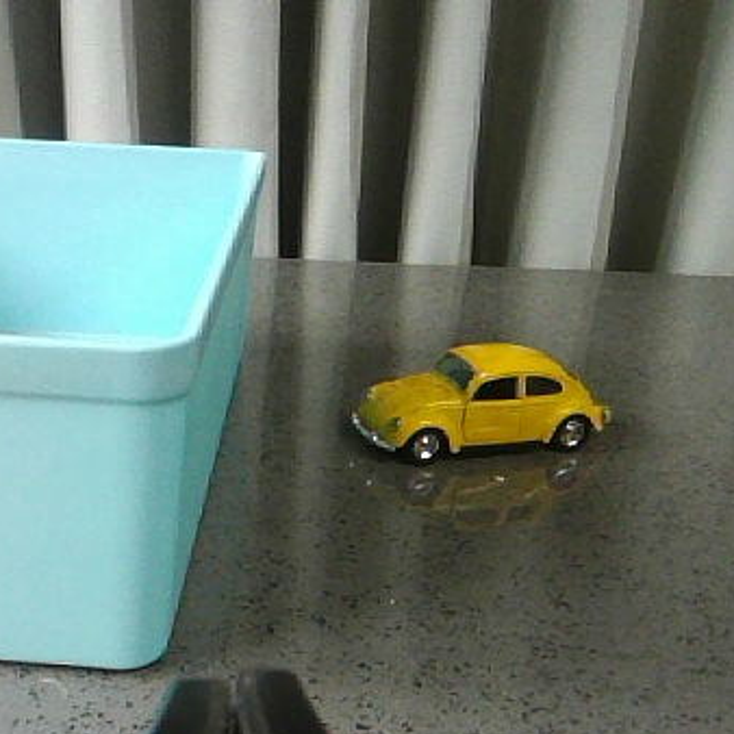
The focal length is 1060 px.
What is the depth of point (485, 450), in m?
0.47
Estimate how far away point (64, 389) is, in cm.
26.2
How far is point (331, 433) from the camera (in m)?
0.48
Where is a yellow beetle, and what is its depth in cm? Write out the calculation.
Pixel: (489, 391)
Edges: (354, 410), (590, 392)
Span in the image = sqrt((590 - 354)**2 + (410 - 392)**2) = 237 px
True span ~ 10.2 cm
Distance = focal length * true span / span in the image = 1060 * 10.2 / 237 = 45.6 cm
